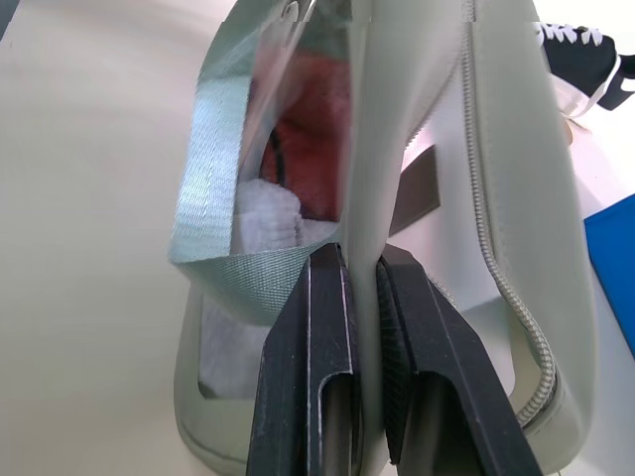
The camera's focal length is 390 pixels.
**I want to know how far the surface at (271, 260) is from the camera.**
Around 0.110 metres.

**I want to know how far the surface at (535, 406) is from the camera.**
Around 0.080 metres.

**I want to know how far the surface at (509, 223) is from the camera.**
Around 0.098 metres.

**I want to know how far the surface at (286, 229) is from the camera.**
Around 0.145 metres.

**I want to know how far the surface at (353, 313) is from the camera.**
Around 0.068 metres.

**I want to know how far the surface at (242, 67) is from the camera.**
Around 0.160 metres.

